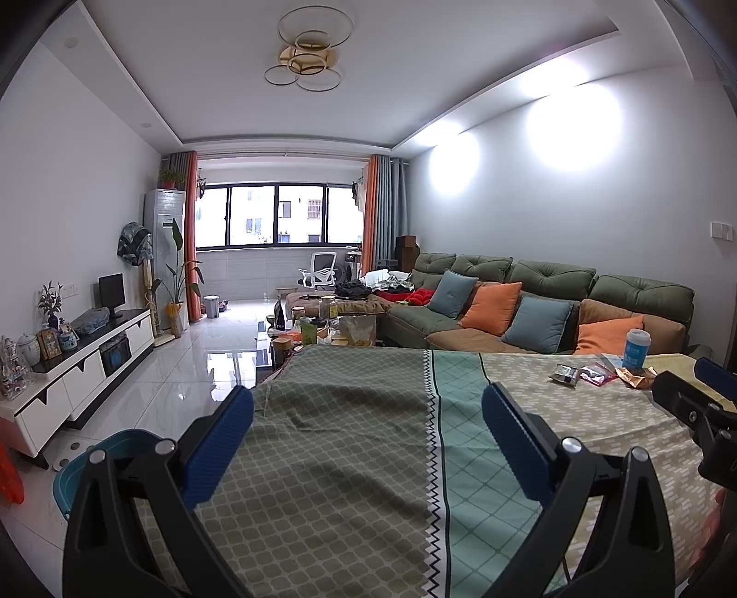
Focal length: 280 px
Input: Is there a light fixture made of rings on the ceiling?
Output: Yes, there is.
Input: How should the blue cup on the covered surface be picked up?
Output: Grip it gently around its sides and keep it upright in case there is something inside.
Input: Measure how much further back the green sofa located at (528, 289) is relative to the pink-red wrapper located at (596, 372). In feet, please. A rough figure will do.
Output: 4
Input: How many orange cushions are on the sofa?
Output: Two.
